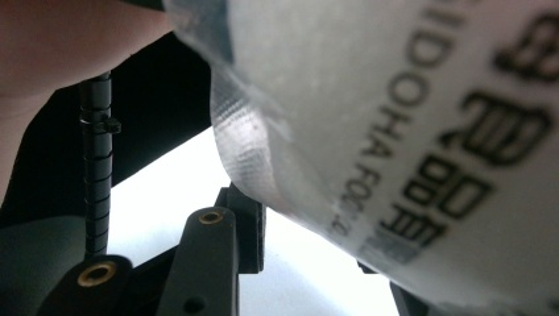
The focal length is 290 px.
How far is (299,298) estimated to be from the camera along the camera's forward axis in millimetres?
207

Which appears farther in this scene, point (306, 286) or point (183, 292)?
point (306, 286)

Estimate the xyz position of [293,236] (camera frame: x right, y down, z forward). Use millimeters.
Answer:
(12, 67, 243)

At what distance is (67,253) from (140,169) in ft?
0.627

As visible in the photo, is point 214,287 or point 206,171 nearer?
point 214,287

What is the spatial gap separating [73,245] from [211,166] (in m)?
0.162

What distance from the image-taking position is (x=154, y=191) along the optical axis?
330 millimetres

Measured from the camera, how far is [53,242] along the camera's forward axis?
0.629 feet

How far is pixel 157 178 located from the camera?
13.57 inches

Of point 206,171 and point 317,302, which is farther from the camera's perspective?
point 206,171

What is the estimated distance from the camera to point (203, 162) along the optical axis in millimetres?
343

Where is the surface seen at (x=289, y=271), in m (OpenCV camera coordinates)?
(0.008, 0.089, 0.222)

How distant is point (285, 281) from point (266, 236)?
1.71 inches

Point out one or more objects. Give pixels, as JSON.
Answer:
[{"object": "packet", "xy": [394, 99]}]

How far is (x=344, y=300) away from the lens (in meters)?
0.197

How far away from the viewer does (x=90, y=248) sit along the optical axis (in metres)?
0.194

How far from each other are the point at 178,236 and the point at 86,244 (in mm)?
90

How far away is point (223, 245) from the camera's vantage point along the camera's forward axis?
7.0 cm
